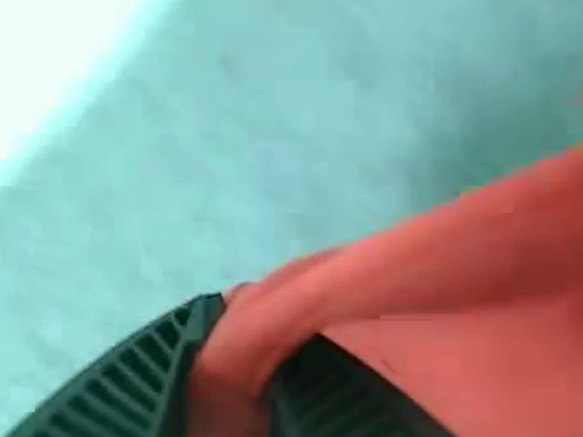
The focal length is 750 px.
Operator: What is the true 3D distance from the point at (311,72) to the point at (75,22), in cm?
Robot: About 13.3 cm.
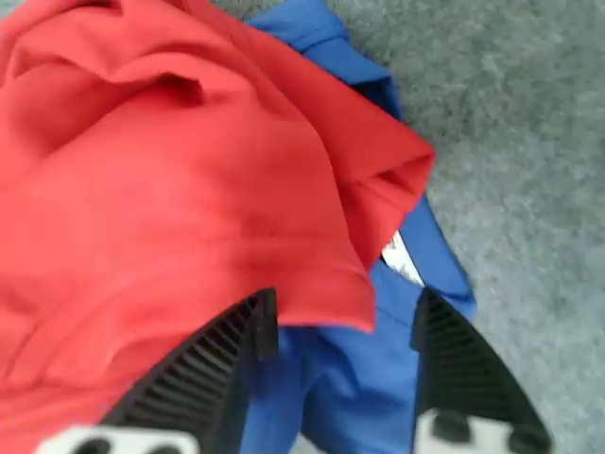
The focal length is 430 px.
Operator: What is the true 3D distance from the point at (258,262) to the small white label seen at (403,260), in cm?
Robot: About 8.5 cm.
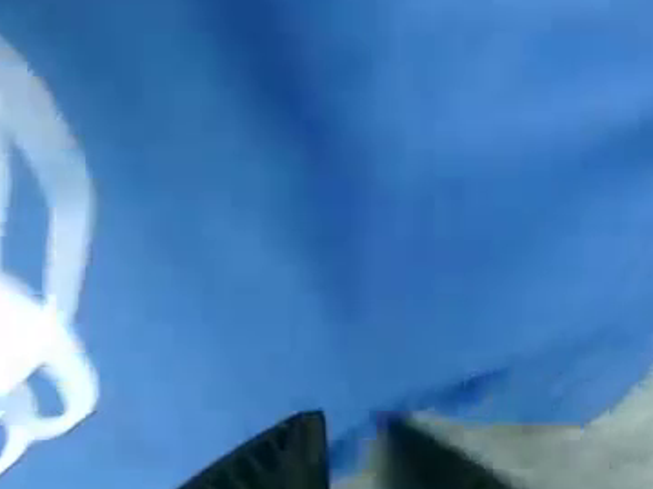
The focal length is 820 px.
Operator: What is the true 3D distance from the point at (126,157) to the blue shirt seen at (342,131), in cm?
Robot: About 5.1 cm.
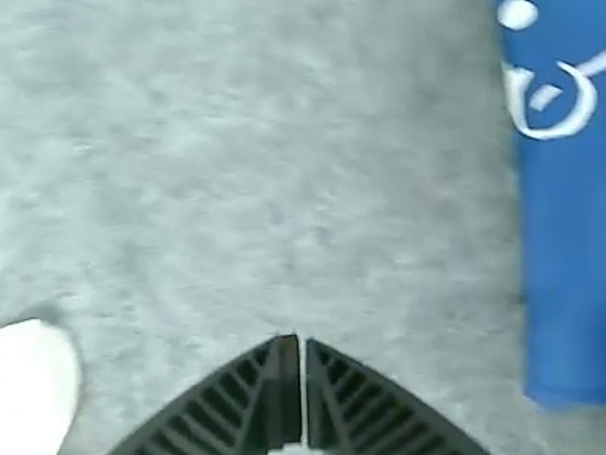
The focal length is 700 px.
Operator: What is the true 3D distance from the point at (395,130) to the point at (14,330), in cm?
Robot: About 17.4 cm.
